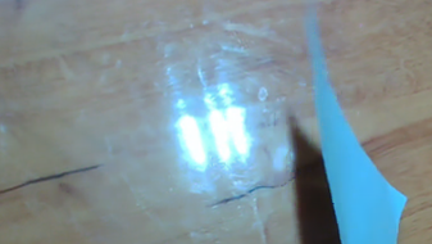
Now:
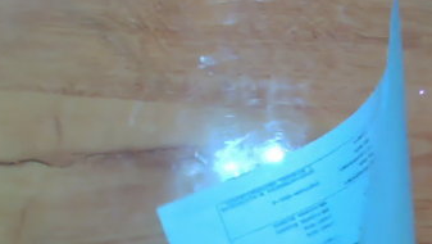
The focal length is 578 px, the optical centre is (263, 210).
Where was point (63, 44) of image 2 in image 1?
[248, 86]
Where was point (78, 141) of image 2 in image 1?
[289, 161]
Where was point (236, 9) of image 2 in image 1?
[378, 16]
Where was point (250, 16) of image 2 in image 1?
[390, 19]
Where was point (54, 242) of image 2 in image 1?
out of view
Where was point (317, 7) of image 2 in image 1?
out of view
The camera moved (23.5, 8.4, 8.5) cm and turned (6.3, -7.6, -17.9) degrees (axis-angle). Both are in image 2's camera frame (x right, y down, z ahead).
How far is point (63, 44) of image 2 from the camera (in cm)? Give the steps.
Match in image 1: (248, 86)
Lens distortion: small
Without the rotation = (248, 86) rotated by (-6.3, 7.6, 17.9) degrees = (352, 163)
Shift in x = 352 - 63 = 289 px
Pixels from centre = 352 - 263 = 89 px
Depth = (focal length * move right - pixels from centre * move ahead) / shift = (578 * 23.5 - 89 * 8.5) / 289 = (13583 - 756.5) / 289 = 12826.5 / 289 = 44.4 cm
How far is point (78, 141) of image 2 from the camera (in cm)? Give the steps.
Match in image 1: (289, 161)
Lens distortion: small
Without the rotation = (289, 161) rotated by (-6.3, 7.6, 17.9) degrees = (370, 246)
Shift in x = 370 - 78 = 292 px
Pixels from centre = 370 - 263 = 107 px
Depth = (focal length * move right - pixels from centre * move ahead) / shift = (578 * 23.5 - 107 * 8.5) / 292 = (13583 - 909.5) / 292 = 12673.5 / 292 = 43.4 cm
